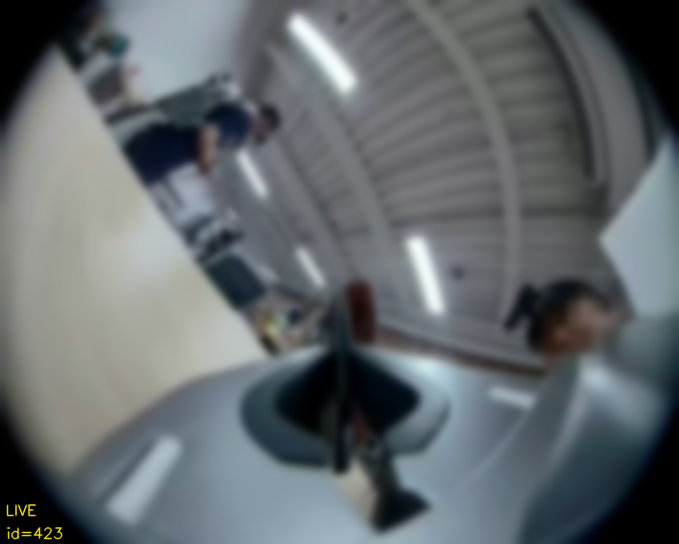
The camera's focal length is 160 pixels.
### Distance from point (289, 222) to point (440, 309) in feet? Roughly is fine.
around 15 feet

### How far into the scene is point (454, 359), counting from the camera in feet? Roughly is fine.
around 7 feet

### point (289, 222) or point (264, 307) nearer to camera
point (264, 307)

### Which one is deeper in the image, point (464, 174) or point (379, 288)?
point (379, 288)

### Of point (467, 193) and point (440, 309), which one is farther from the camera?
point (440, 309)

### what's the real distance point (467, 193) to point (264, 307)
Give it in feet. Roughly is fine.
around 9 feet

